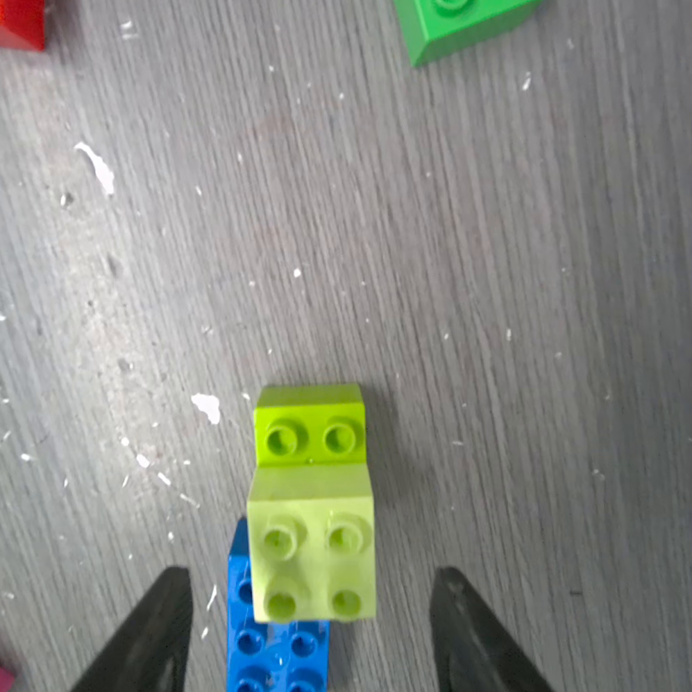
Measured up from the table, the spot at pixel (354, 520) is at 0.041 metres.
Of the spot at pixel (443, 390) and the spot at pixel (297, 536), the spot at pixel (443, 390) is lower.
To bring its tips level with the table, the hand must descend 0.058 metres.
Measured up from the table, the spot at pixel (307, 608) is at 0.042 metres.
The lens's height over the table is 0.143 metres.
